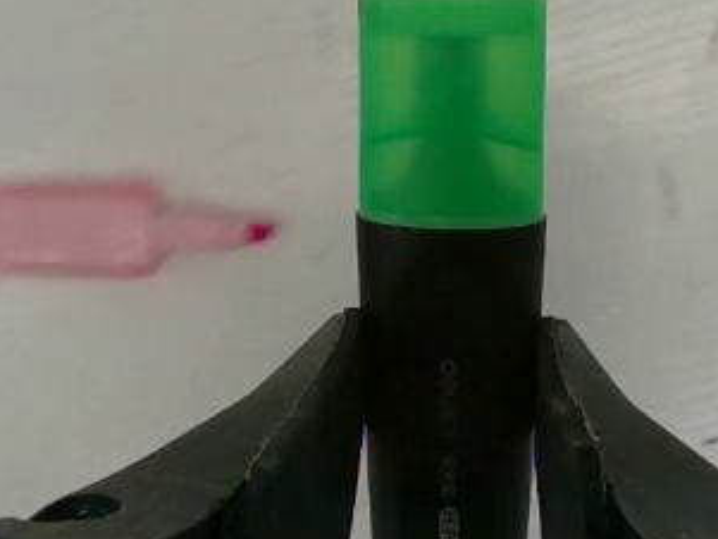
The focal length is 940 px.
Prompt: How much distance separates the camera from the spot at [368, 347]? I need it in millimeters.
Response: That's 139 millimeters.

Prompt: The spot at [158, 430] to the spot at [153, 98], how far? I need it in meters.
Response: Looks like 0.094 meters.

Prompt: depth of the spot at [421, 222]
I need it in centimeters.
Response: 12.8 centimeters, roughly.

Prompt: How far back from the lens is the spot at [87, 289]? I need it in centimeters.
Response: 27.9 centimeters from the camera.

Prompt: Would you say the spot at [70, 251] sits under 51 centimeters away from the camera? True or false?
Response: true

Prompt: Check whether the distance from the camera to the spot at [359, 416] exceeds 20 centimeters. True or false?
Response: false

